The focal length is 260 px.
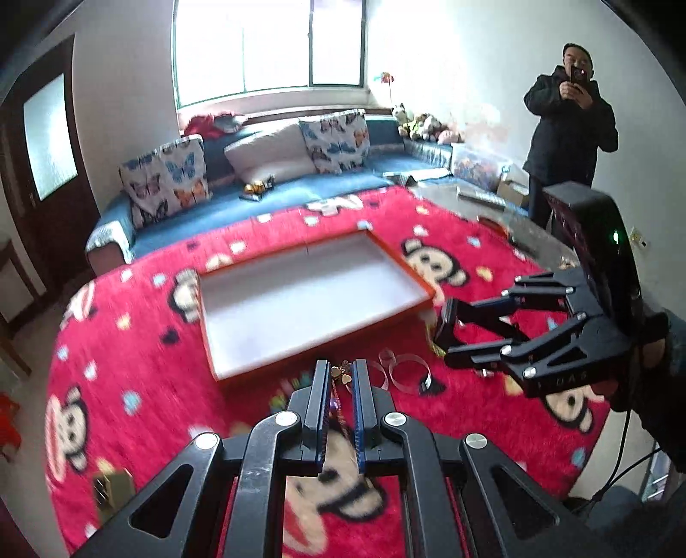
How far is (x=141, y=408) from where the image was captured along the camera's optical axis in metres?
0.230

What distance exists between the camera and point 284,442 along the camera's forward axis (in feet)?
0.226

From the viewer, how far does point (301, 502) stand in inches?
7.27

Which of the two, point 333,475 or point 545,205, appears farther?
point 545,205

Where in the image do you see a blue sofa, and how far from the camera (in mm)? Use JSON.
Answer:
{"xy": [299, 193], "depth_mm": 1448}

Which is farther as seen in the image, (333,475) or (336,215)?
(336,215)

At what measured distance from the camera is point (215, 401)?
0.828 feet

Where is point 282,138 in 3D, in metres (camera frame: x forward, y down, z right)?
(1.579, -1.125, -0.429)

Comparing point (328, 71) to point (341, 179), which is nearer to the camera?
point (341, 179)

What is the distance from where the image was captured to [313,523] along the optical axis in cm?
17.0

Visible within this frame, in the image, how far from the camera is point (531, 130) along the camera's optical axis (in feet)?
4.044

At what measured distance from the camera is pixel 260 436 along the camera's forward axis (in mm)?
65

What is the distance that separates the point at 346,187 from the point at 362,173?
33.7cm

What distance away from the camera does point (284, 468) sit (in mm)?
63

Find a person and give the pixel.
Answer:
(565, 128)

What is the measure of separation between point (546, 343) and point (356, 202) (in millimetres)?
542

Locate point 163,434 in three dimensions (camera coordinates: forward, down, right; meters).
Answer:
(0.214, 0.151, -0.200)

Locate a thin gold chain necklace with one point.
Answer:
(346, 379)

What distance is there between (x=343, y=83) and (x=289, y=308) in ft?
10.014

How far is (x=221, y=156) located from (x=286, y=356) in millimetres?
1761
